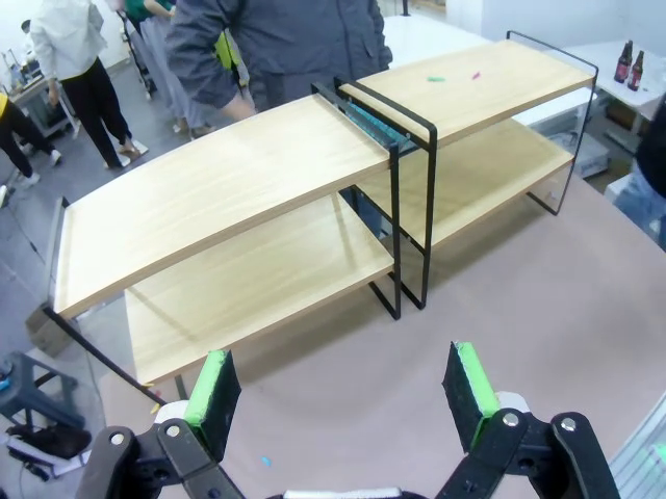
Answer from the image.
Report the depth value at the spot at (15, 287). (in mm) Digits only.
1887
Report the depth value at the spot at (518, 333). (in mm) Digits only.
591
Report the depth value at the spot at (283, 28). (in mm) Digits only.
615
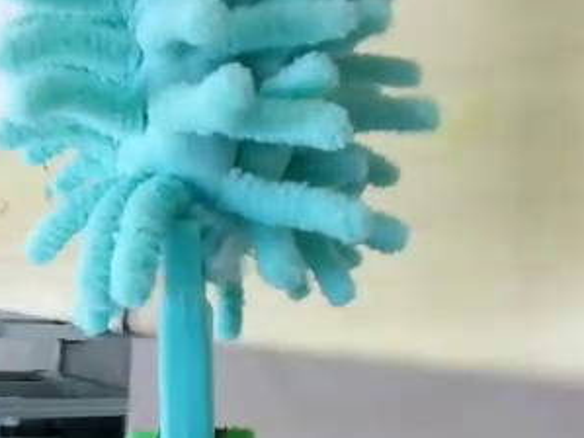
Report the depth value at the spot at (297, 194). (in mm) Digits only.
112
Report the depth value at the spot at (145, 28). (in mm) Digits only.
107
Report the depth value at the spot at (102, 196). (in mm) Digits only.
116
